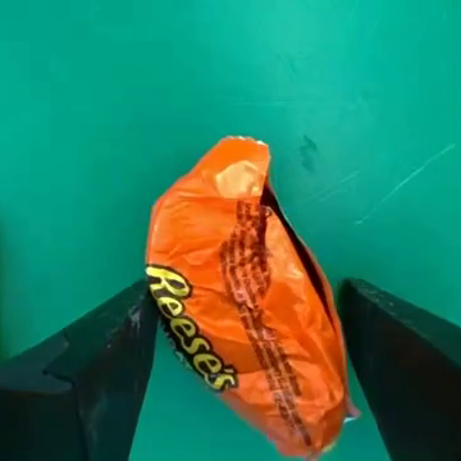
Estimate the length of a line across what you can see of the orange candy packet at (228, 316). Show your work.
Actual size: about 3.6 cm
Edges: (172, 341), (323, 274)
Size in pixels = sqrt((323 - 172)^2 + (341 - 274)^2) = 165 px
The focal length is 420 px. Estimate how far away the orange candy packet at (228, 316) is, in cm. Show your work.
Depth = focal length * actual size / size in pixels = 420 * 3.6 / 165 = 9.2 cm
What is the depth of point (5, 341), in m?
0.111
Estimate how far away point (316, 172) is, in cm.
10.3
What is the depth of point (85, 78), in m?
0.103
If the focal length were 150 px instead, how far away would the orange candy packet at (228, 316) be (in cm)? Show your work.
Depth = focal length * actual size / size in pixels = 150 * 3.6 / 165 = 3.3 cm
